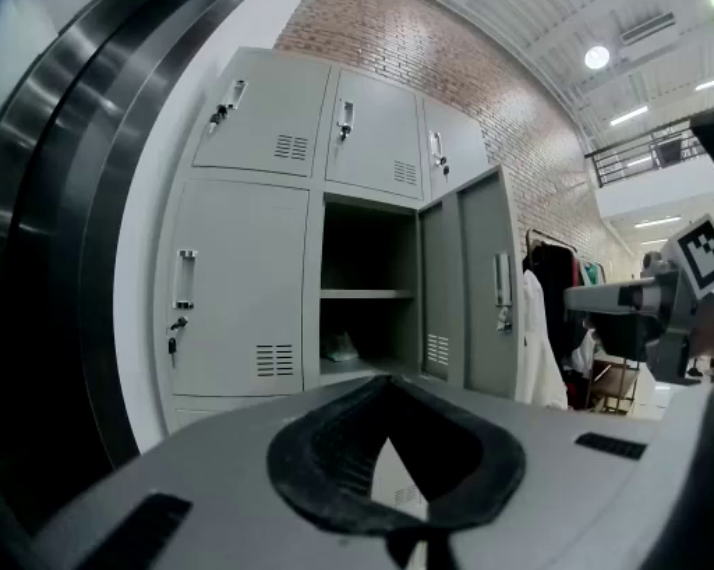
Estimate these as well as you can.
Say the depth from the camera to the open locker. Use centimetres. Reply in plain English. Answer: Roughly 44.3 cm from the viewpoint.
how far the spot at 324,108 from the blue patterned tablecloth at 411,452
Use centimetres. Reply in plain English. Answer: I don't see any blue patterned tablecloth in this image.
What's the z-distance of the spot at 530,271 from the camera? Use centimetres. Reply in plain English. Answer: The spot at 530,271 sits about 95.2 cm away.
